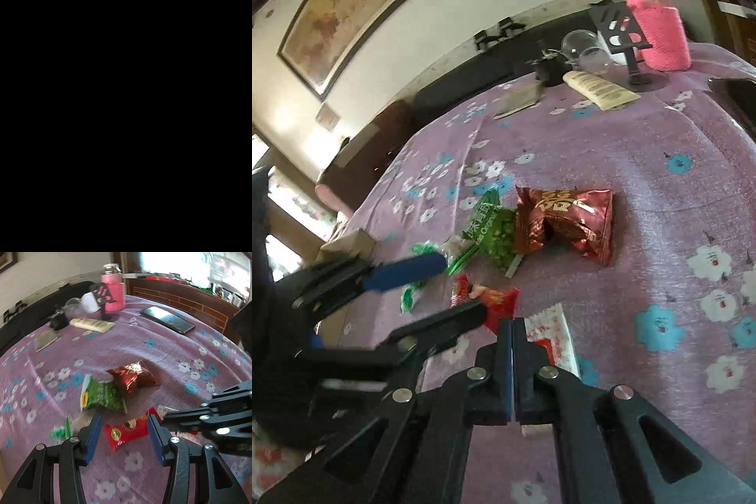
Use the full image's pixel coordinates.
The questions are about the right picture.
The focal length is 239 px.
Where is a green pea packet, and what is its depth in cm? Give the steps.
Pixel: (494, 232)
Edges: (482, 251), (515, 217)
Size in pixels = √((515 - 482)² + (251 - 217)²) = 47 px
True size ≈ 3.3 cm
Distance from the camera = focal length · true size / size in pixels = 239 · 3.3 / 47 = 16.8 cm
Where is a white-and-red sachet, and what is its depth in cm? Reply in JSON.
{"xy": [553, 333], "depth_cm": 12.2}
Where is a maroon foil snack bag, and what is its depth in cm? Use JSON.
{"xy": [565, 223], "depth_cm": 13.4}
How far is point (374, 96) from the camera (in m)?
1.420
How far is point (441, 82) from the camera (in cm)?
118.1
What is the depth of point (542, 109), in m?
0.284
